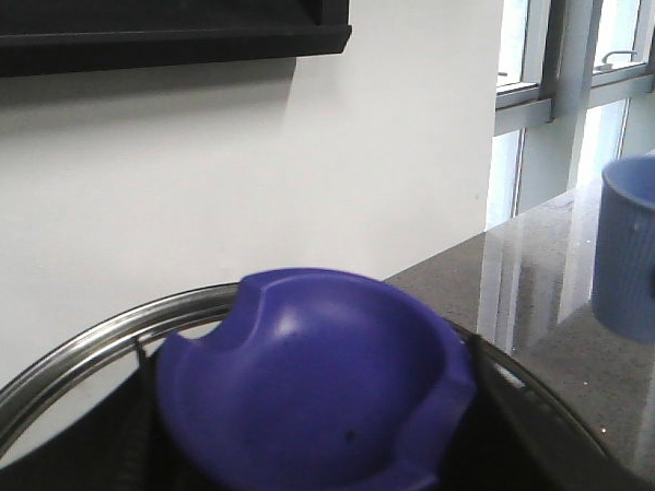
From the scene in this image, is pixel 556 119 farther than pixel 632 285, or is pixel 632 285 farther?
pixel 556 119

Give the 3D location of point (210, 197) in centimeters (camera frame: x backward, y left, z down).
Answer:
(-49.0, 10.7, -4.4)

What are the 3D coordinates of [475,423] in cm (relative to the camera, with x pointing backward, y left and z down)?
(-10.4, -2.8, 3.4)

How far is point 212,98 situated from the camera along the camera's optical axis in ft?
1.517

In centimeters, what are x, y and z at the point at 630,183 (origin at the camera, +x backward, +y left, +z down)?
(-36.8, -20.4, -4.2)

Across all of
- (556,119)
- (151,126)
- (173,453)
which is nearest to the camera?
(173,453)

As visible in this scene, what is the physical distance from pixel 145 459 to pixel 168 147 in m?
0.393

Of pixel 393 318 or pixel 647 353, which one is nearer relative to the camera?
pixel 393 318

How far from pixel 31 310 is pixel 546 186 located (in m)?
1.466

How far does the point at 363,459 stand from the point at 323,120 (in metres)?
0.486

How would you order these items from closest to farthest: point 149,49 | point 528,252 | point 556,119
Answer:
1. point 149,49
2. point 528,252
3. point 556,119

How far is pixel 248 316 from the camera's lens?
0.114m

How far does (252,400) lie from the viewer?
0.336ft

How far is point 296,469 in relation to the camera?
9.5 cm

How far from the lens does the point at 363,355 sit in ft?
0.377

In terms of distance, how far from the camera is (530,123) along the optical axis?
146.2 centimetres

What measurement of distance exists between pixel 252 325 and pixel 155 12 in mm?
321

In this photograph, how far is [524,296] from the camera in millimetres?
666

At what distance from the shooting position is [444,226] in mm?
767

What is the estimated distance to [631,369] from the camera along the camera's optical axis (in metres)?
0.533

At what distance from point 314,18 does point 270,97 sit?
9.2 cm

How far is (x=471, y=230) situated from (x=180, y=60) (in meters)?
0.562
